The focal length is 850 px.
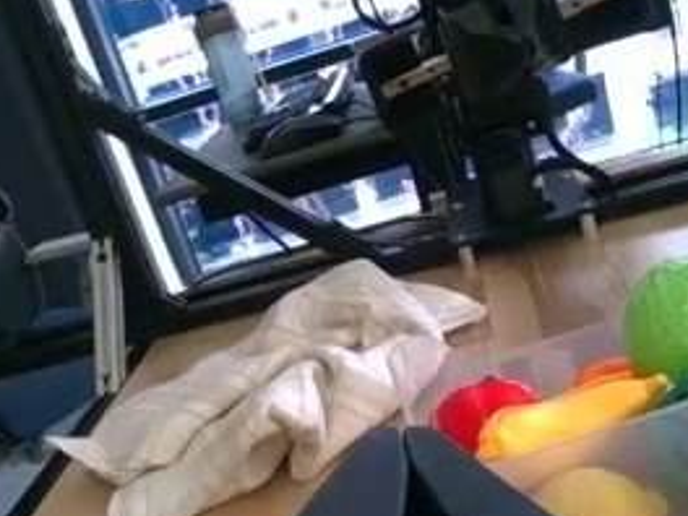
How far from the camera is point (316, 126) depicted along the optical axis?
120.9 cm

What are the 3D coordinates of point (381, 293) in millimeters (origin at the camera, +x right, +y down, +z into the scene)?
(28, 27, 625)

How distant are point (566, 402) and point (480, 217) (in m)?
0.416

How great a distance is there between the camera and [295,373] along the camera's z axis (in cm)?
50.8

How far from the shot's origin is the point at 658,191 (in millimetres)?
731

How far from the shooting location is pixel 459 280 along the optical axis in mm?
712

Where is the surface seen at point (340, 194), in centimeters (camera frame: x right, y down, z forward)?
(-0.6, -8.6, 117.7)

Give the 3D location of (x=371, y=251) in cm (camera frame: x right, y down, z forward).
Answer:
(2.4, -0.4, 76.4)

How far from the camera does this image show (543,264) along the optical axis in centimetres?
68.7

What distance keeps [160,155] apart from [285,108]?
642mm

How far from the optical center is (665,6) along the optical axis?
0.581 m

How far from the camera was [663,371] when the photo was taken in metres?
0.373

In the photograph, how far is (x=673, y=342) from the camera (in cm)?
37.3

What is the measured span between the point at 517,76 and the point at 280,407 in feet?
0.903

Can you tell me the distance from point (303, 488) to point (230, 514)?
44mm

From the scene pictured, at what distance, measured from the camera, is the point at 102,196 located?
0.760 meters

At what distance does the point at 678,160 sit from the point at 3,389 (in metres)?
0.698

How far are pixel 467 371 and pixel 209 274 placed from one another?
0.393 meters
